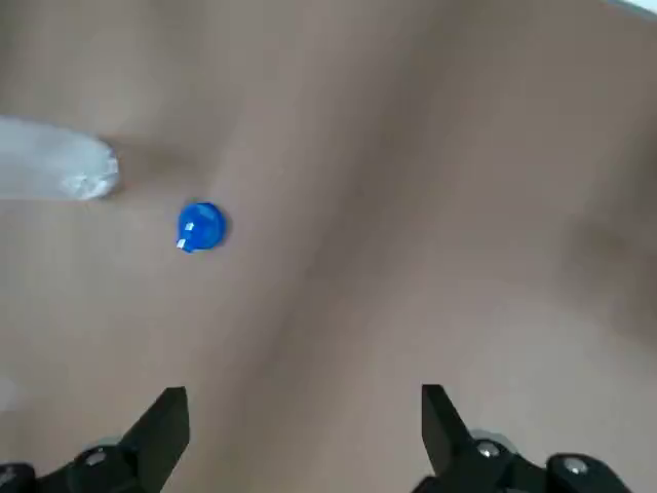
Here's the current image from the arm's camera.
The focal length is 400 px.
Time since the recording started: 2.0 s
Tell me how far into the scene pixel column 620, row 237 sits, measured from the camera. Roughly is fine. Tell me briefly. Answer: Maybe 0.45 m.
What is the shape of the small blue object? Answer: Round
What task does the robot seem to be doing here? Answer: It seems to be getting ready to pick up a small item from the surface.
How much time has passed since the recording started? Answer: 2.0 s
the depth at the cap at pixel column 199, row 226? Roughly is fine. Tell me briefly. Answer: Roughly 0.51 m.
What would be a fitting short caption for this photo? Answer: Robot gripper above a tabletop
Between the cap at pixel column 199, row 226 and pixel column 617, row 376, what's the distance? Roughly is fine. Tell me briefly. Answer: Estimated: 0.54 m.
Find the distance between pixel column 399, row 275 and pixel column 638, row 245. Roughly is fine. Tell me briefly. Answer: About 0.27 m apart.
